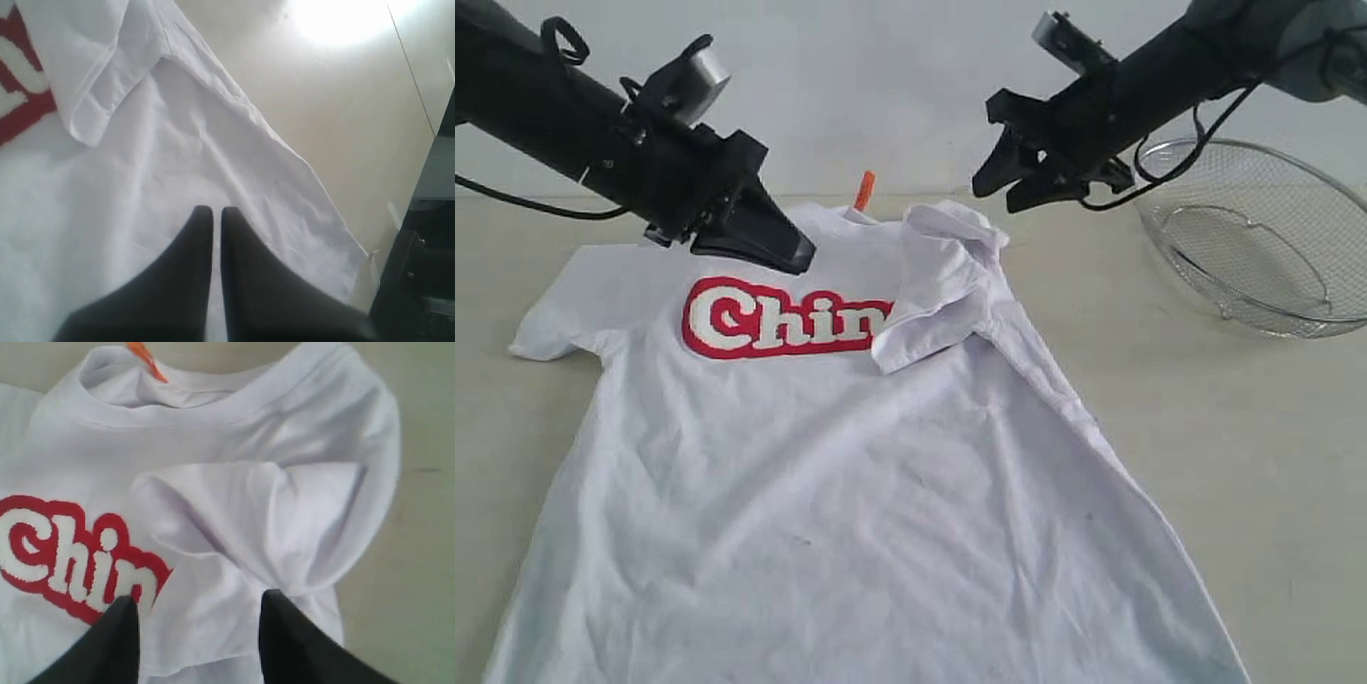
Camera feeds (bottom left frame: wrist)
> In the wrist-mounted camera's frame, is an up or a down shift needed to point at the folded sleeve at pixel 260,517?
Up.
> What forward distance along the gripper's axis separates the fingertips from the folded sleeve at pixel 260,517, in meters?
0.061 meters.
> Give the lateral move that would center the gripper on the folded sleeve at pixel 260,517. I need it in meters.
0.028 meters right.
